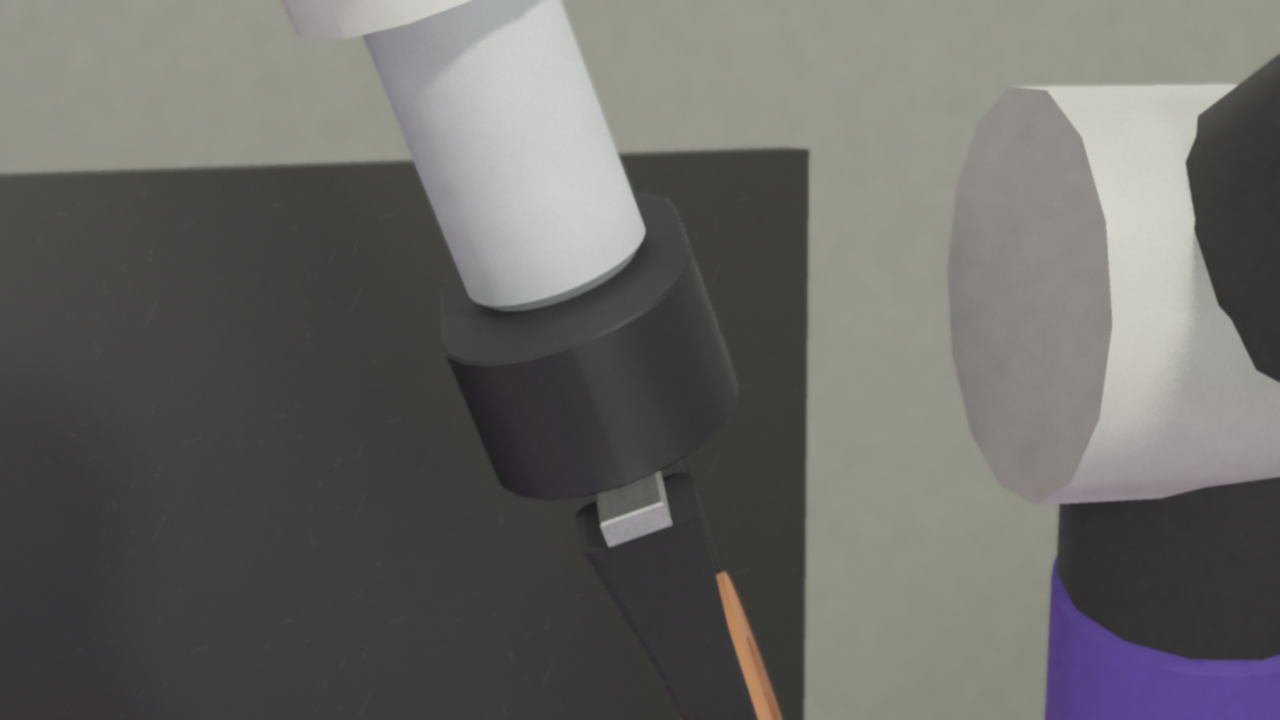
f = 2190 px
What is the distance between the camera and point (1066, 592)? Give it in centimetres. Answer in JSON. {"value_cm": 47.7}
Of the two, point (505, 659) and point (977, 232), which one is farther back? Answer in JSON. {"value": "point (505, 659)"}
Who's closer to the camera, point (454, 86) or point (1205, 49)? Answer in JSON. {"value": "point (454, 86)"}
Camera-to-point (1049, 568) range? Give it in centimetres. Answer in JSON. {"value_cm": 360.9}
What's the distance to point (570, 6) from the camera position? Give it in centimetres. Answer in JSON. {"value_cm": 318.4}
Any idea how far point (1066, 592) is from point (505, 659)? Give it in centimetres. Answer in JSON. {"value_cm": 50.0}
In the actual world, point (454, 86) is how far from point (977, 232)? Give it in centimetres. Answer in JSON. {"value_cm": 11.3}
